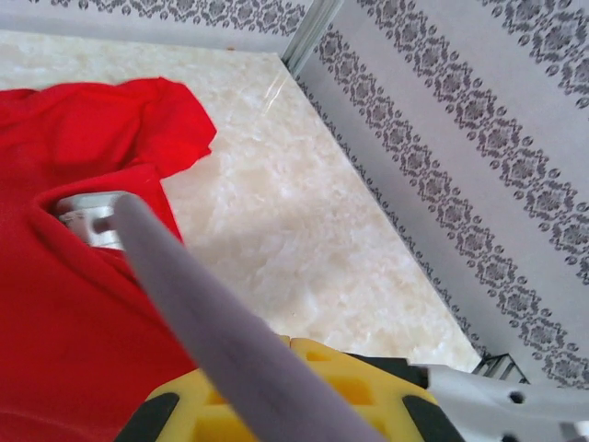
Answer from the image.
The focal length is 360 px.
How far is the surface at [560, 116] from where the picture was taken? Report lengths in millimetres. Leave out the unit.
496

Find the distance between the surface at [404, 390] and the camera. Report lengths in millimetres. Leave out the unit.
66

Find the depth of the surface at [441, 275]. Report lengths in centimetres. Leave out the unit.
68.2

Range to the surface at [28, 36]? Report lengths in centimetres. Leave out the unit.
47.8

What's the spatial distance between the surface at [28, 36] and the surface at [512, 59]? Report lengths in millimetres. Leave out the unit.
674

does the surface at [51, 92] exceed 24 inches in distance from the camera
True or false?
False

